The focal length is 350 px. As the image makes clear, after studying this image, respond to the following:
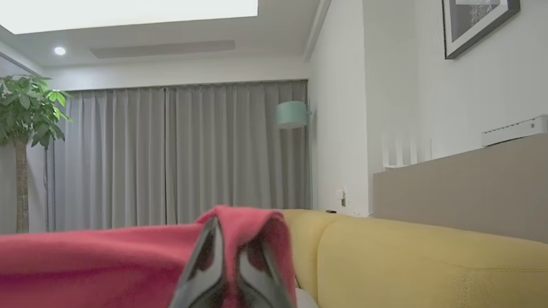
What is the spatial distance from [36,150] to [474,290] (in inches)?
164.63

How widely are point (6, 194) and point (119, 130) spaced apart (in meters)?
1.30

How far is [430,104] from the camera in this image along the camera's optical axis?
182.3cm

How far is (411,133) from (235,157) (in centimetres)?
222.2

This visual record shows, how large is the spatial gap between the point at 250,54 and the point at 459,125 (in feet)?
9.01

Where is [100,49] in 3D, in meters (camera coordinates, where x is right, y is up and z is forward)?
(-1.807, 1.093, 3.596)

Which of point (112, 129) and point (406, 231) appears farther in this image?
point (112, 129)

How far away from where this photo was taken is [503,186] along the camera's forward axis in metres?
0.88

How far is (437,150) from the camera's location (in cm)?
174.6

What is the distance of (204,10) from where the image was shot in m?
3.13

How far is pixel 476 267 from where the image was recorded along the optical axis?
0.56 metres

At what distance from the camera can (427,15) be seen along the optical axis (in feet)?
6.15

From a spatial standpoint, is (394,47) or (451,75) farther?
(394,47)

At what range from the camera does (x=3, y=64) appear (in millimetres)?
3160

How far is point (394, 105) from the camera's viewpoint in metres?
1.93

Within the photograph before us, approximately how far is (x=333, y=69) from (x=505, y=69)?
150.5 cm

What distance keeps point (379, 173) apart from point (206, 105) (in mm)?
2564

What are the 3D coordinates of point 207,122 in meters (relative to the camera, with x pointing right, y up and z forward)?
(-0.734, 0.341, 3.866)

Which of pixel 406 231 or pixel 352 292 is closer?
pixel 406 231

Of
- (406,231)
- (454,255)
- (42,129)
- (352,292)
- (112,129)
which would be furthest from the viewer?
(112,129)

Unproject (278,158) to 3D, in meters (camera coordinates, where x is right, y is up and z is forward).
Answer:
(0.043, -0.052, 3.854)

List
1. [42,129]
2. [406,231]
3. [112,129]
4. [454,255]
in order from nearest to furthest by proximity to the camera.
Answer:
[454,255] → [406,231] → [42,129] → [112,129]

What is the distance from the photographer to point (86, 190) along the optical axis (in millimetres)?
3659
